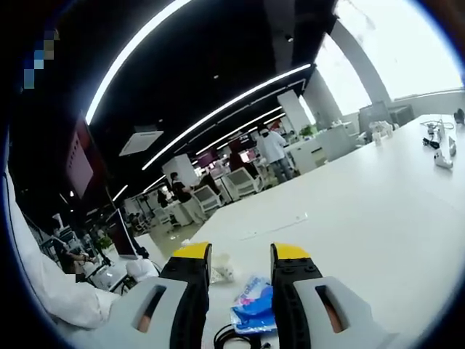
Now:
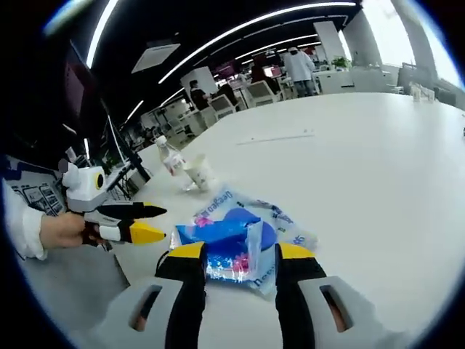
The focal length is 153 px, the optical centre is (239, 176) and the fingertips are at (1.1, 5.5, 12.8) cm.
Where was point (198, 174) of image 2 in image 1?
[227, 270]
